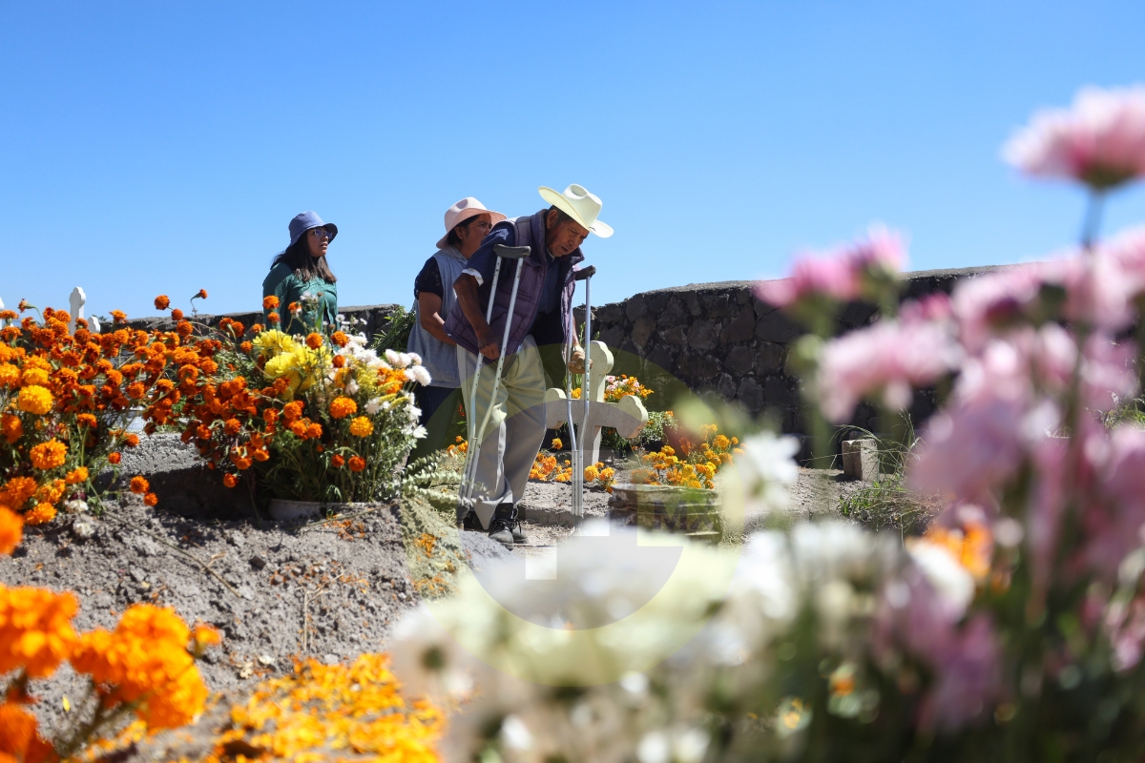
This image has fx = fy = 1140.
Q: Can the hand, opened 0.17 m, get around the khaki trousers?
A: no
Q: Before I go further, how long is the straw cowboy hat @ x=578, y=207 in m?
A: 0.34 m
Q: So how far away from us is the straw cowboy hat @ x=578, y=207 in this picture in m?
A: 4.67 m
